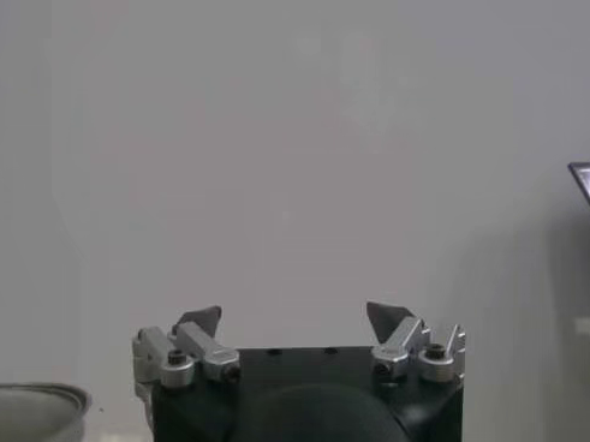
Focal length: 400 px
**I want to know how far the spot at (x=462, y=136) is from the camera.
A: 68 centimeters
B: 108 centimeters
C: 27 centimeters
D: 43 centimeters**
A: 68 centimeters

**How far is the spot at (x=567, y=36) from the spot at (x=476, y=197)?
A: 139 centimeters
B: 281 centimeters
C: 69 centimeters
D: 34 centimeters**
D: 34 centimeters

**how far away is the spot at (x=476, y=197) from the camera in this shot
A: 31 centimeters
B: 14 centimeters
C: 67 centimeters
D: 145 centimeters**
C: 67 centimeters

**Please report the distance between the lens and the spot at (x=75, y=236).
A: 18 centimeters
B: 34 centimeters
C: 63 centimeters
D: 10 centimeters**
C: 63 centimeters

**Estimate depth: the spot at (x=218, y=261).
A: 15 centimeters
B: 64 centimeters
C: 24 centimeters
D: 39 centimeters**
B: 64 centimeters

